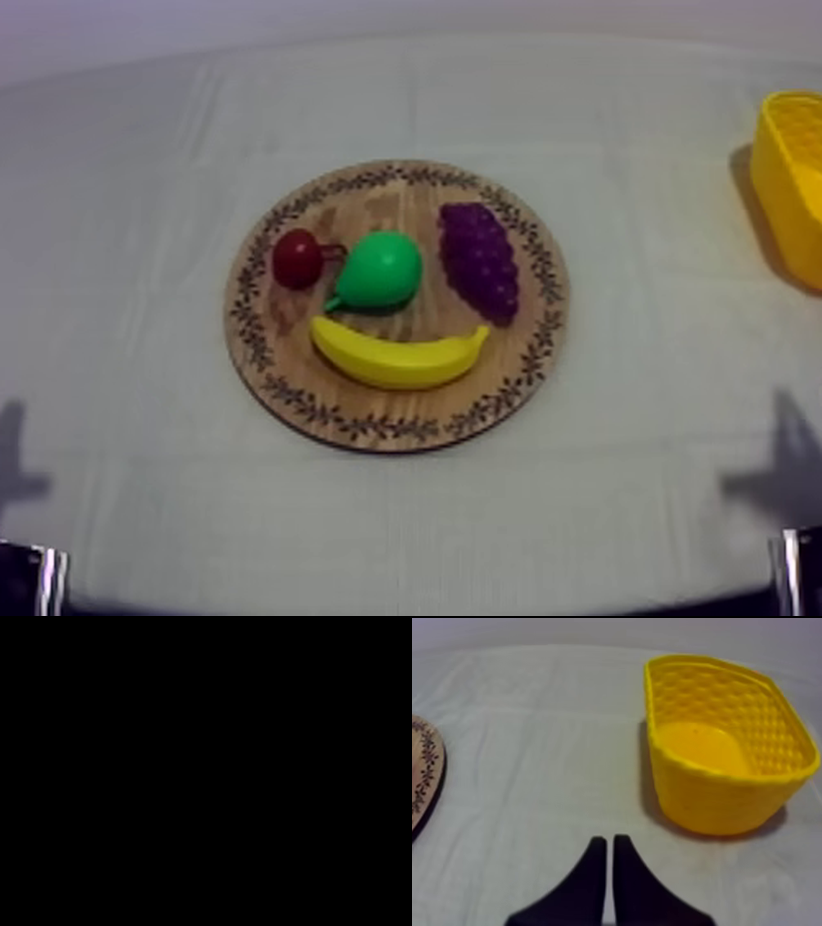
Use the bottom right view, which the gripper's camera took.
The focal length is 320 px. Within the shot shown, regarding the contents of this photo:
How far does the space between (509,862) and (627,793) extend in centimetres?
15.0

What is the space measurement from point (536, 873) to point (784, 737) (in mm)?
313

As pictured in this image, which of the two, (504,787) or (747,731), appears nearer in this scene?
(504,787)

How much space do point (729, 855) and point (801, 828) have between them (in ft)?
0.379

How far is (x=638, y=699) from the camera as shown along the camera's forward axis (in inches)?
19.44

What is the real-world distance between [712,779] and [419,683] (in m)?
0.527

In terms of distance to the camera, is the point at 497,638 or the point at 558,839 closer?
the point at 558,839

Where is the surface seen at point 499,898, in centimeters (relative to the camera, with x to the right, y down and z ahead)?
(-10.3, 11.1, 25.1)

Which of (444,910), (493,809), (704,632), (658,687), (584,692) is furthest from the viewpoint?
(704,632)

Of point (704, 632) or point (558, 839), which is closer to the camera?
point (558, 839)

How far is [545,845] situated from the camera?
29.6 centimetres

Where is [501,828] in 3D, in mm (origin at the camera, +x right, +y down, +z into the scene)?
(-117, 57, 303)

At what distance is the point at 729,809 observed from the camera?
281mm

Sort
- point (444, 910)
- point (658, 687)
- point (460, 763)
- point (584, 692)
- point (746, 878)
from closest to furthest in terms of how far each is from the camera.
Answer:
point (444, 910) → point (746, 878) → point (460, 763) → point (658, 687) → point (584, 692)

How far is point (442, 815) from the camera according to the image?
30.3 cm

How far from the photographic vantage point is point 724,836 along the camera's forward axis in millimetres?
323

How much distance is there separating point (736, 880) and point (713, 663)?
27.3 centimetres

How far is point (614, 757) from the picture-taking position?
0.394m

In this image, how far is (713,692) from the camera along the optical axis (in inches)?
16.30

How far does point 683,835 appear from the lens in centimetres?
32.0

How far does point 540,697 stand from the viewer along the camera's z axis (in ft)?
1.556

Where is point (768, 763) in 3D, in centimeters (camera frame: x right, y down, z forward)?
(19.0, -1.0, 36.8)

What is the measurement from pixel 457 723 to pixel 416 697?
13.9 cm
